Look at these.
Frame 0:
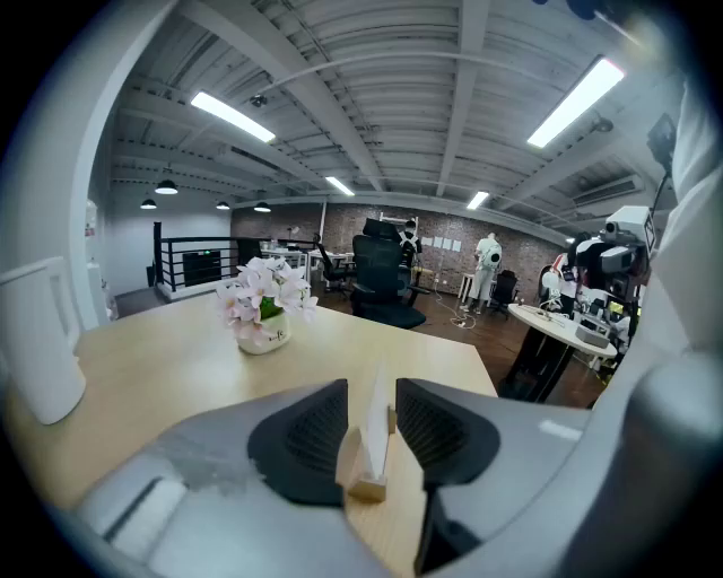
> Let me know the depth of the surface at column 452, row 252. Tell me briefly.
Looks like 4.11 metres.
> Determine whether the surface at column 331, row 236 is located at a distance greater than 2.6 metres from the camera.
yep
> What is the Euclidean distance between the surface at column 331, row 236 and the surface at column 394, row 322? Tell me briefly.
Looks like 4.39 metres.
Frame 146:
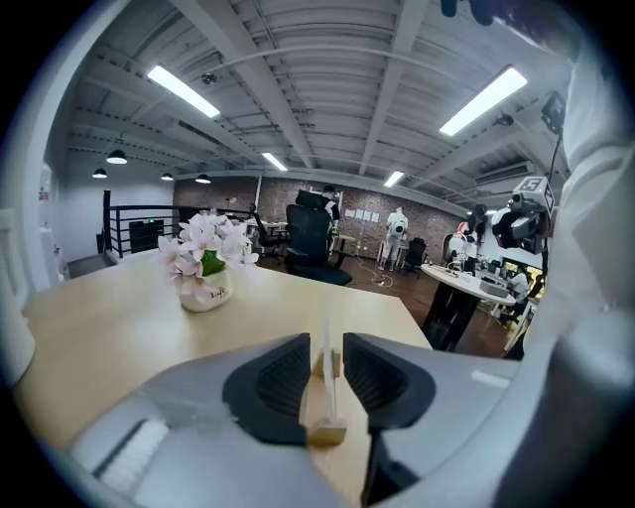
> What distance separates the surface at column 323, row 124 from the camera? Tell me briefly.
Approximately 2.33 metres.
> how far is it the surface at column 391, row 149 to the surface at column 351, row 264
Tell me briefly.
Around 2.82 metres, point to point.
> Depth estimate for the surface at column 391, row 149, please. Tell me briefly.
2.57 metres from the camera.
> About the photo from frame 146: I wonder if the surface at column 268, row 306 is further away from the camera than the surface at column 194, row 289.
yep
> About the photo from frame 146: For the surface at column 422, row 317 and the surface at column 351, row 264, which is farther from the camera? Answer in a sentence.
The surface at column 351, row 264 is further away.
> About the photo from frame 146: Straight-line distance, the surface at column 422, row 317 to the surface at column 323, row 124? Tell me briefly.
About 3.67 metres, straight-line.
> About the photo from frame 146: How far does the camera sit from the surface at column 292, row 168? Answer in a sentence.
It's roughly 4.12 metres from the lens.
